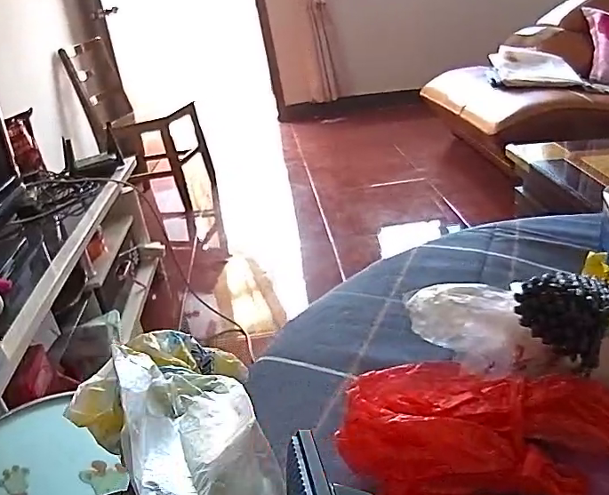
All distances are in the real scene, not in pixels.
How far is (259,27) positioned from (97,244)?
2500 mm

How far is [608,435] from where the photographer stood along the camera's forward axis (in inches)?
8.70

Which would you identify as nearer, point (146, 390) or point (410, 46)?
point (146, 390)

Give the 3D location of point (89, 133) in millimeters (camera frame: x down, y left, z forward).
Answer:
(-562, 998, 2433)

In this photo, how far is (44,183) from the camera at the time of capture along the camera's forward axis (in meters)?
1.469

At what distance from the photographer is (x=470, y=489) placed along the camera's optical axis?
8.93 inches

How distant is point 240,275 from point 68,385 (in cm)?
91.0

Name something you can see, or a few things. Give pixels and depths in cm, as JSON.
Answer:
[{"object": "pale plastic bag", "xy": [201, 452], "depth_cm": 10.0}]

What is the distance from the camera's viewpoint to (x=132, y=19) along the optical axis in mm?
2924

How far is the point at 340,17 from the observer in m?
3.432

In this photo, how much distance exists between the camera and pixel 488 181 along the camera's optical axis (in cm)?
232.8

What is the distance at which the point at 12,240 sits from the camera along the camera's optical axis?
3.872 ft

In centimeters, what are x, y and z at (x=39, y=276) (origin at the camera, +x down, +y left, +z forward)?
(5.0, 51.8, 99.3)

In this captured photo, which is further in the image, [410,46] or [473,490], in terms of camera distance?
[410,46]

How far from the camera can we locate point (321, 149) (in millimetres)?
3002

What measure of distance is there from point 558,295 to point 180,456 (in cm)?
20.5

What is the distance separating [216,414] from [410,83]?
3.798 meters

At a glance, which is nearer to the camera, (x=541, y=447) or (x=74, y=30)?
(x=541, y=447)
